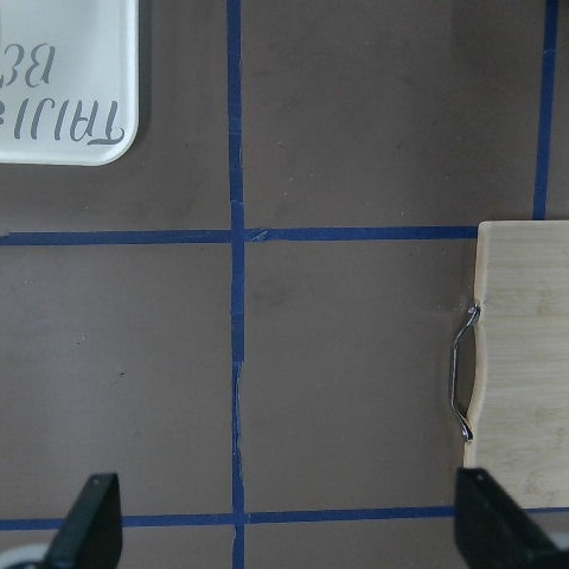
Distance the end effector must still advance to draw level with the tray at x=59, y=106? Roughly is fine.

I'd say 10 inches.

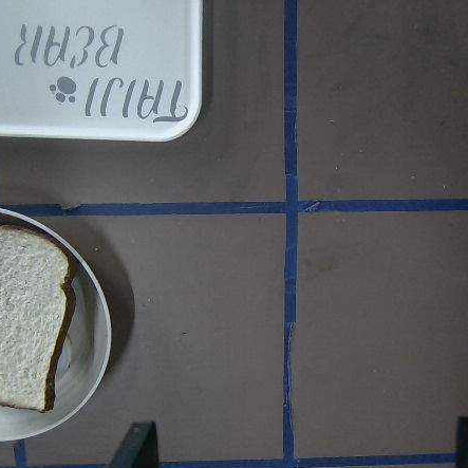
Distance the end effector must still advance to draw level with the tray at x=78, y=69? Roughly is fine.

I'd say 9 inches.

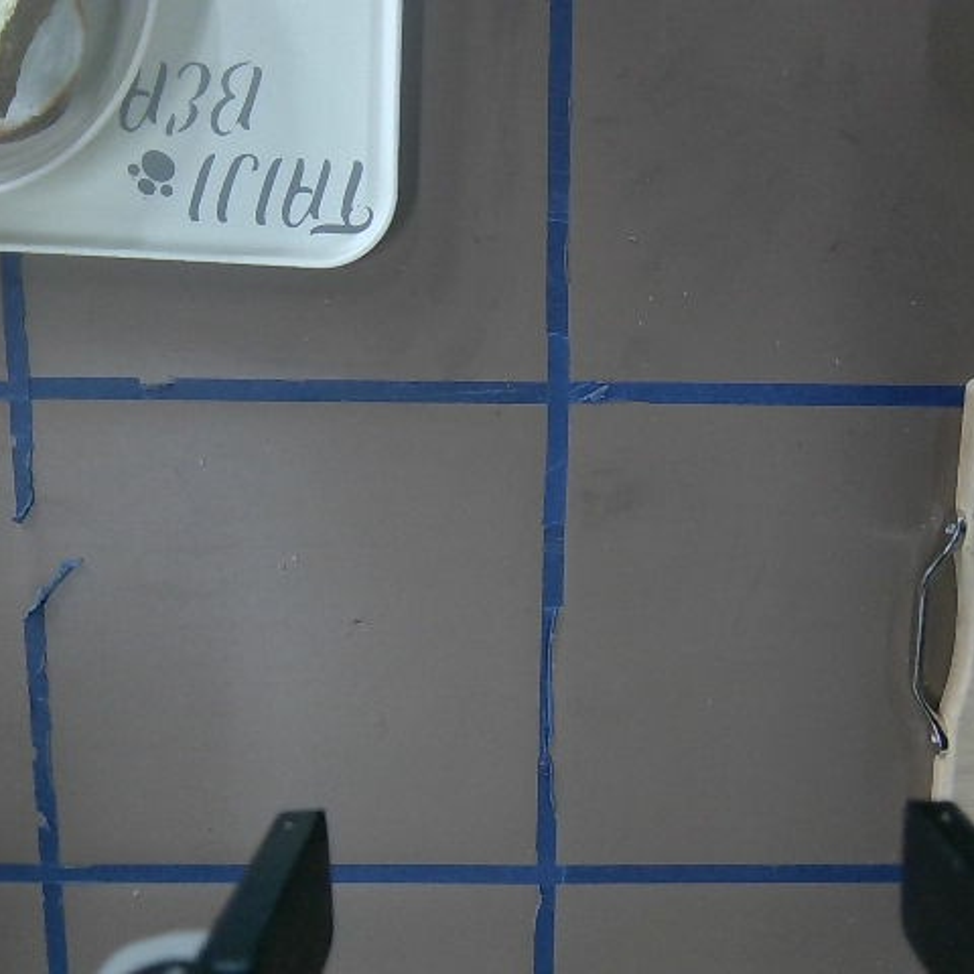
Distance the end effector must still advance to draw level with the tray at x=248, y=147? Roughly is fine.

I'd say 11 inches.

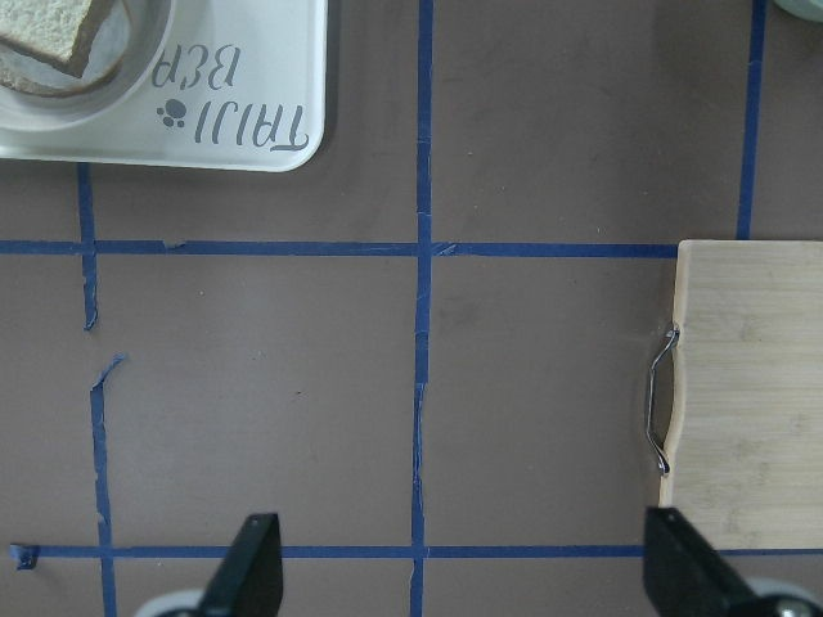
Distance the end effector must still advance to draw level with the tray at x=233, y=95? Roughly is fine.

I'd say 11 inches.

